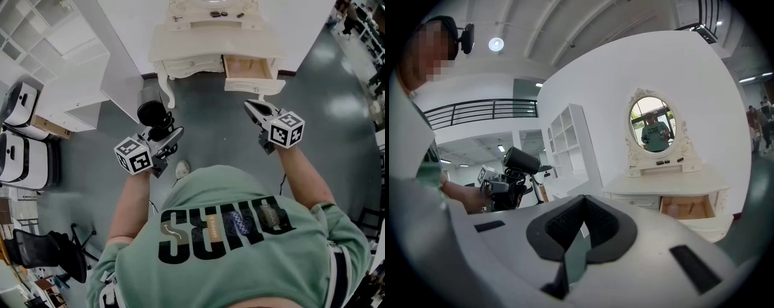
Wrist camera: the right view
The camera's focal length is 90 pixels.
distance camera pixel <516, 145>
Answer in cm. I'd estimate 257cm.
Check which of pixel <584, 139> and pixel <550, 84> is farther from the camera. Pixel <550, 84> is further.
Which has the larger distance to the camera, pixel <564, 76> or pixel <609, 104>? Pixel <564, 76> is deeper.
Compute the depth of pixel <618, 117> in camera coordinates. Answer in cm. 103cm, roughly.
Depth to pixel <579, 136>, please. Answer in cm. Approximately 128cm.
